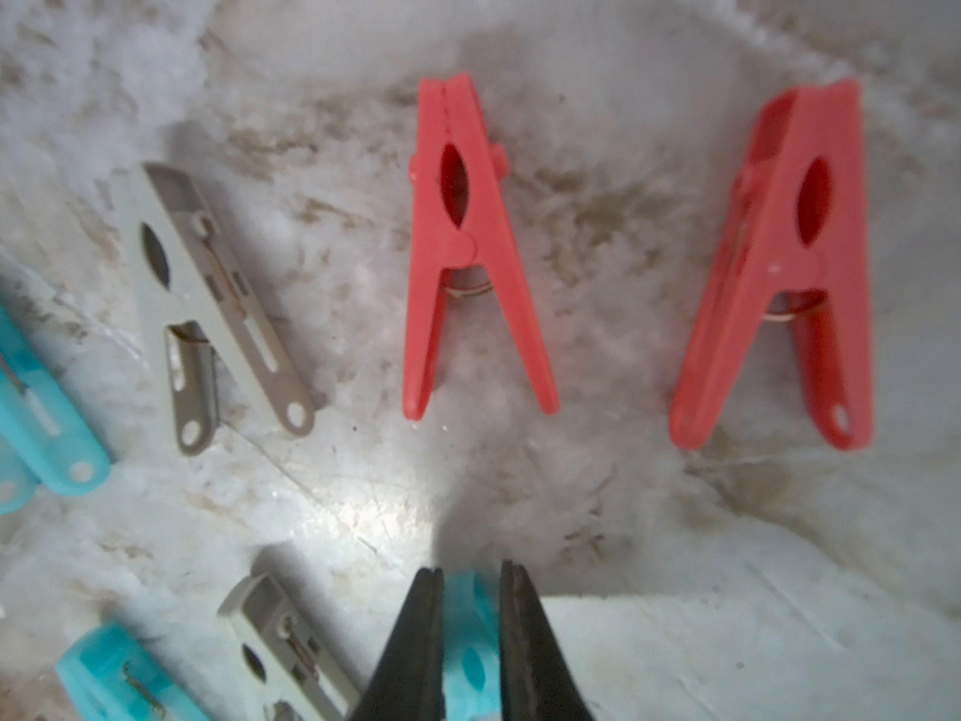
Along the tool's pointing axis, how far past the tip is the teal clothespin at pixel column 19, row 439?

1.1 centimetres

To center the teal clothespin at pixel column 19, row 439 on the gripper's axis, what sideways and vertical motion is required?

10.4 centimetres left, 3.2 centimetres up

